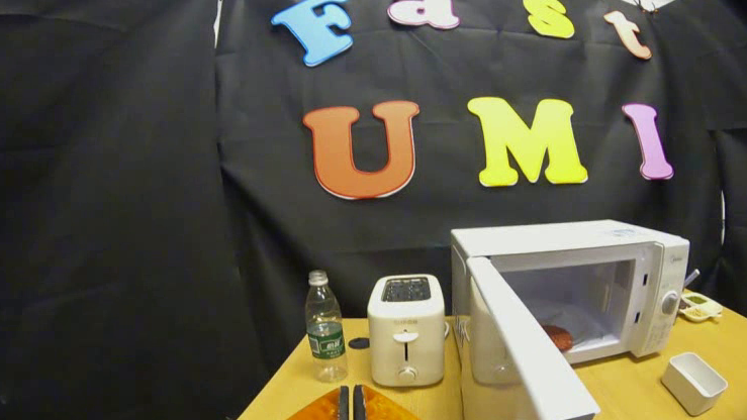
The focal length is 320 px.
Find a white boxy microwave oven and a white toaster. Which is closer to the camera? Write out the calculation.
White boxy microwave oven: pixel (584, 279), depth ≈ 52.6 cm
White toaster: pixel (404, 309), depth ≈ 44.6 cm
Depths: 44.6 < 52.6
Answer: white toaster
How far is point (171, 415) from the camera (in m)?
0.61
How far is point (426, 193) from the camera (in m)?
0.80
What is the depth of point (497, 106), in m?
0.75
